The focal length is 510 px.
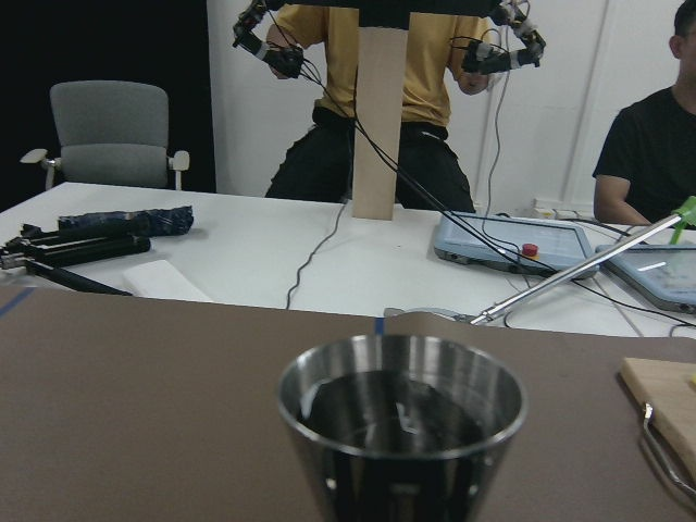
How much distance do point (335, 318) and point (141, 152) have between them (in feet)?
5.99

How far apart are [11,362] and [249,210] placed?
2.384 ft

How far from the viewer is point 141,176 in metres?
2.10

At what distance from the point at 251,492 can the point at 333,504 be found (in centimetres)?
16.1

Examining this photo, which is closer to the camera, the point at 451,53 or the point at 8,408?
the point at 8,408

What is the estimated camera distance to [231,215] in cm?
111.1

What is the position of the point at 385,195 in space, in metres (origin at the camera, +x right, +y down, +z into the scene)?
(0.082, -0.152, 1.122)

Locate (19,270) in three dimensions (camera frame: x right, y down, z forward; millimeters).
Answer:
(-517, 10, 791)

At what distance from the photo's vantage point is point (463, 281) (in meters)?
0.89

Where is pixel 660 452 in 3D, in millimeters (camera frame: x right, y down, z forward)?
(243, 148, 392)

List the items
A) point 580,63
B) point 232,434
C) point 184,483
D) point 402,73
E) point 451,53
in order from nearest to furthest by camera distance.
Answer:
point 184,483 < point 232,434 < point 402,73 < point 451,53 < point 580,63

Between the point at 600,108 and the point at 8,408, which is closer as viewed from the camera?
the point at 8,408

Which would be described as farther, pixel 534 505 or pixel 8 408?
pixel 8 408

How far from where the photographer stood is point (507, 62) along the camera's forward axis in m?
1.08

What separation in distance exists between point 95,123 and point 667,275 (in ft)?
6.65

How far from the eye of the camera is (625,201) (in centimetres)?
155.2

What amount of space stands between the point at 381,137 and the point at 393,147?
3.3 cm

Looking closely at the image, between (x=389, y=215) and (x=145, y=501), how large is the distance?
0.88 m

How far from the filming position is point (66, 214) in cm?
104.2

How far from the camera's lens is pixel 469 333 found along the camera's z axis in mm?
540

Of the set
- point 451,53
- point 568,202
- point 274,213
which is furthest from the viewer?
point 568,202

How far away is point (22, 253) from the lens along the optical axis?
30.60 inches

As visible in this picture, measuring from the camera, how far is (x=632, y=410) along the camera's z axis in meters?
0.44
